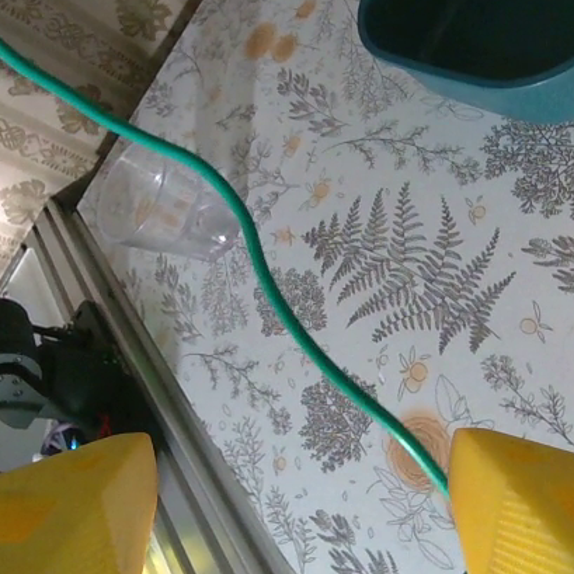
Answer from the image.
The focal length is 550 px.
Which way should a virtual pan shift the view, left or right, so that the teal bin at (505,9) drifts toward the centre? Right.
In a per-half count of items, which half's total, right or left, does the teal bin at (505,9) not add to? Left.
